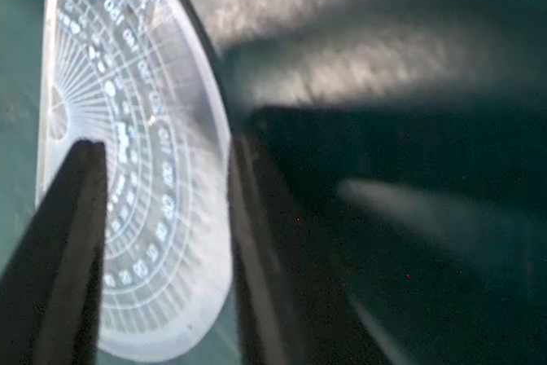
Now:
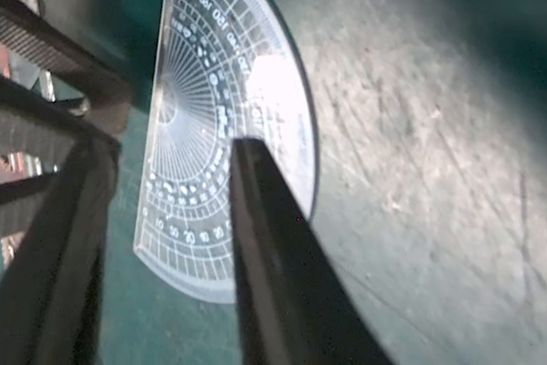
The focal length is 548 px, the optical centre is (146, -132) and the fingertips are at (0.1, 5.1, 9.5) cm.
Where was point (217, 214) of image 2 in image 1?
[123, 252]
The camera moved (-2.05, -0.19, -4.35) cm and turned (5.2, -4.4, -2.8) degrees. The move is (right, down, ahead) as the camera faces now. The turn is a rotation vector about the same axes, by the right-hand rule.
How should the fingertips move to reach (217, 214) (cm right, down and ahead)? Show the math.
In image 1: (123, 252)
Lens distortion: small
Corrected for the turn = (123, 252) rotated by (-5.2, 4.4, 2.8) degrees = (144, 330)
Parallax in y = 330 − 214 = 116 px
Pixels from centre = 330 − (-132) = 462 px
Depth = (focal length × move down − pixels from centre × move ahead) / parallax = (548 × (-0.19) − 462 × (-4.35)) / 116 = (-104.12 − (-2009.7)) / 116 = 1905.58 / 116 = 16.4 cm
Right of the camera ≈ 2.1 cm
Down from the camera ≈ 9.6 cm
Offset = (right, down, depth) − fingertips = (2.1, 9.6, 16.4) − (0.1, 5.1, 9.5) = (2.0, 4.5, 6.9) cm
Is that point where the fingertips would close? no
